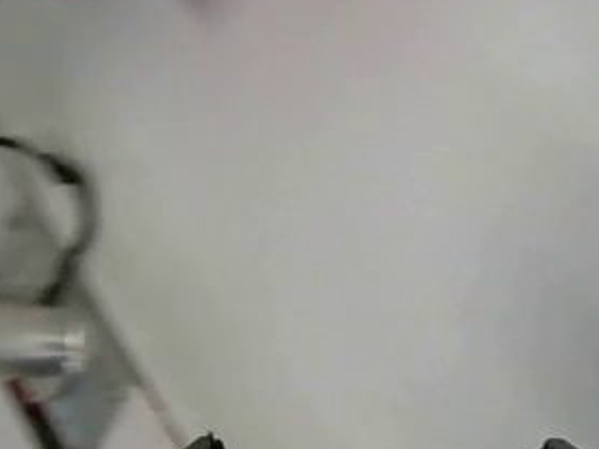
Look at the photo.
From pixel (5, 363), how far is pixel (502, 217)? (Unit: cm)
36.4 centimetres
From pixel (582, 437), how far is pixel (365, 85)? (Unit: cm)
20.9 centimetres
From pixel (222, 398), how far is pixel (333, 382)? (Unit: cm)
9.0 centimetres
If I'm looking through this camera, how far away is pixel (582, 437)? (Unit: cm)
33.9 centimetres
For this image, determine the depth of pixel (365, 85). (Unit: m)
0.447 metres
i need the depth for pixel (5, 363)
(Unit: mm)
584 millimetres
